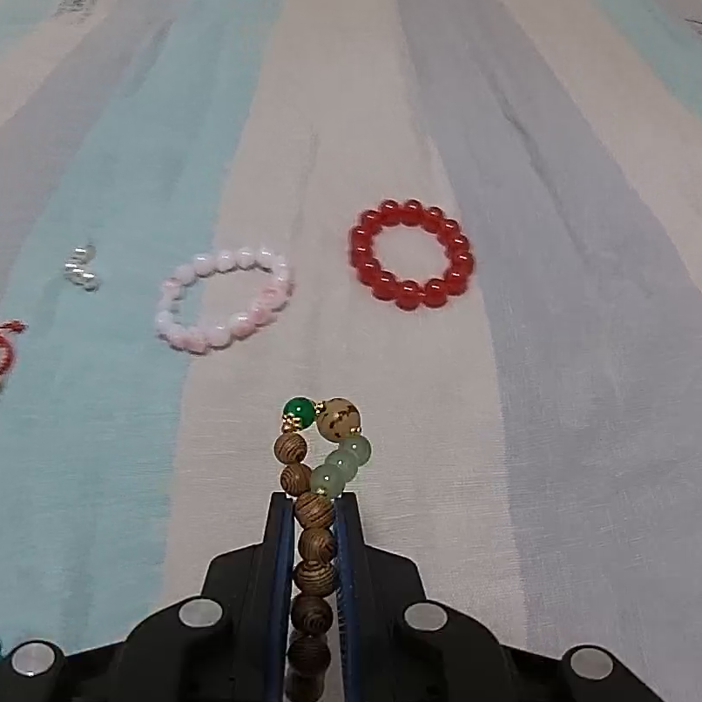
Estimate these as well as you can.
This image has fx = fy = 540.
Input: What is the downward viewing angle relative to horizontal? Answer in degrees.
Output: 54°
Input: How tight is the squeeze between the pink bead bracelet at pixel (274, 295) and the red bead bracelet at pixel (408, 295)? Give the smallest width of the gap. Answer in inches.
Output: 1.4 in
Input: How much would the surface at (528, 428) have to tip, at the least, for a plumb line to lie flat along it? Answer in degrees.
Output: 90°
